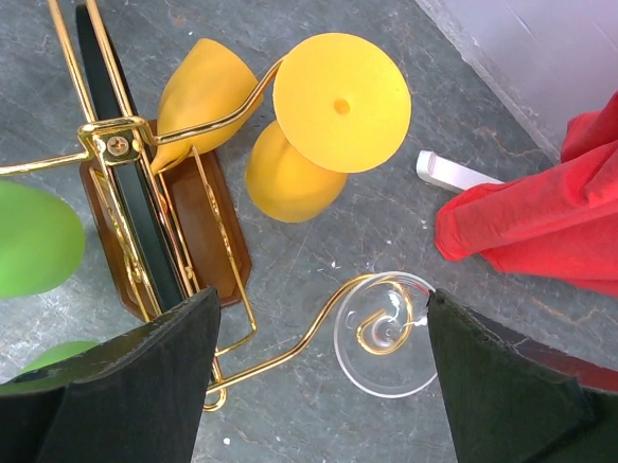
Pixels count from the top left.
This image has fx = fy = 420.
Question: How far from the tips of my gripper is the red cloth located at (x=611, y=195)? (Unit: mm) Roughly is fine.
Answer: 228 millimetres

Question: my fingertips and the small screw located at (x=119, y=147), less than 200 millimetres apart? Yes or no?
Answer: Yes

